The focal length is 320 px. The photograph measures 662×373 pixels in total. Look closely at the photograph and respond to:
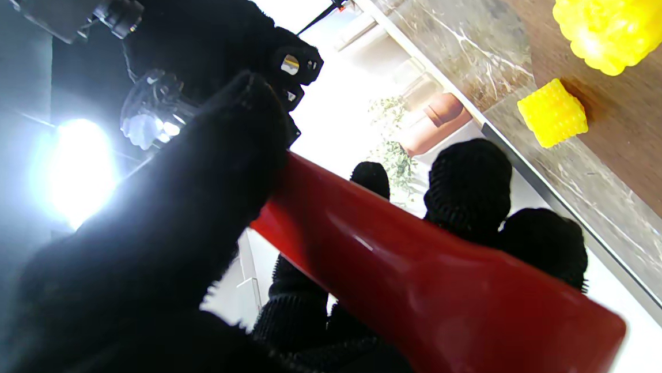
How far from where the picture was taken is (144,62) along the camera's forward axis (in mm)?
192

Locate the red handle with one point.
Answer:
[421, 285]

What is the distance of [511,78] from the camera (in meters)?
0.354

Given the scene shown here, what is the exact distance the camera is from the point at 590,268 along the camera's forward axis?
47.2cm

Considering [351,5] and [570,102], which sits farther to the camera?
[351,5]

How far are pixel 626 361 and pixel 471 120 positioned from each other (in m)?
0.468

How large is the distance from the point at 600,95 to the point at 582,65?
0.025 metres

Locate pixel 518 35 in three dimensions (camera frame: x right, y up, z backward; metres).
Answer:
(0.172, 0.138, -0.285)

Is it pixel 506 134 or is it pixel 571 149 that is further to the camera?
pixel 506 134

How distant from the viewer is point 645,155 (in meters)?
0.205

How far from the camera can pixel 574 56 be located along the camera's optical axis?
20.9 centimetres

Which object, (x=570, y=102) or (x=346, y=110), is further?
(x=346, y=110)

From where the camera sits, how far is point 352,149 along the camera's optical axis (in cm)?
76.6

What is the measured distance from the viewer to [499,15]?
295 mm

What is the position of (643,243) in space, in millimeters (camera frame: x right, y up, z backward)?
(322, -59, -305)

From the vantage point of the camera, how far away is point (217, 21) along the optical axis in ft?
0.670

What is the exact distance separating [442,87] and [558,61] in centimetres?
49.8

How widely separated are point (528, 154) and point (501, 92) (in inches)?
4.68
